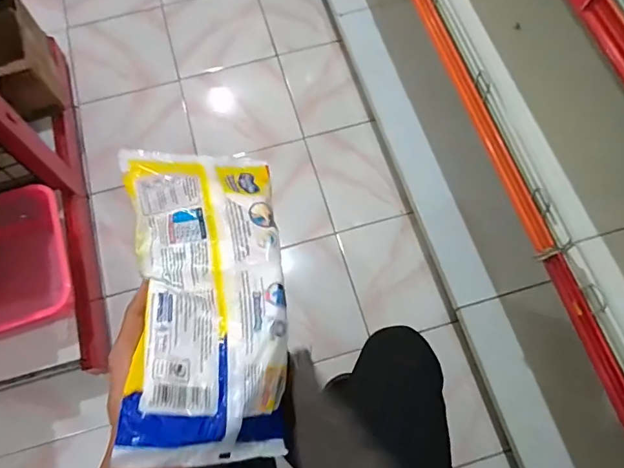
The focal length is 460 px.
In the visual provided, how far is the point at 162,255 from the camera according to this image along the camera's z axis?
16.02 inches

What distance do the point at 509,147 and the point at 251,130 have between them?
0.736m

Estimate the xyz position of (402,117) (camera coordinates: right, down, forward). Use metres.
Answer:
(0.229, -0.295, 1.212)

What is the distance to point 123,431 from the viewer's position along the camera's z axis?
0.318 meters

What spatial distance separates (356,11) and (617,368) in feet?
3.530

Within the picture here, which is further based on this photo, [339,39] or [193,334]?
[339,39]

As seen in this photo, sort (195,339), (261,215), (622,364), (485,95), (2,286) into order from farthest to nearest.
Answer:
(2,286), (485,95), (622,364), (261,215), (195,339)

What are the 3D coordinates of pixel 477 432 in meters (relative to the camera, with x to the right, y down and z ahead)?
(0.341, 0.411, 0.944)

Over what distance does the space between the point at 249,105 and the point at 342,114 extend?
0.272 metres

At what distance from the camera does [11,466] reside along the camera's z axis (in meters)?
0.969

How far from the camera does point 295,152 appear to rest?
1.246m

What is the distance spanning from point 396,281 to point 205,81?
791 mm

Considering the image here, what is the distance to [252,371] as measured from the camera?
1.205 ft

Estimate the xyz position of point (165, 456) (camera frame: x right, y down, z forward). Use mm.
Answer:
(-106, 161, 323)

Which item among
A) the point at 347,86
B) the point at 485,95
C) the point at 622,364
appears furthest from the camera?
the point at 347,86

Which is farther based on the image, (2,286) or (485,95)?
(2,286)

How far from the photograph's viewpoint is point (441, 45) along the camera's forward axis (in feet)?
2.939

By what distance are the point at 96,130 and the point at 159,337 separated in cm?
107.6

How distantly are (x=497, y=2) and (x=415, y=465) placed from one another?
951 millimetres

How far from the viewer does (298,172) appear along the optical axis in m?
1.232

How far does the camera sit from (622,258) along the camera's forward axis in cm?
78.8

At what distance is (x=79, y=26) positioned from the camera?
1438 millimetres
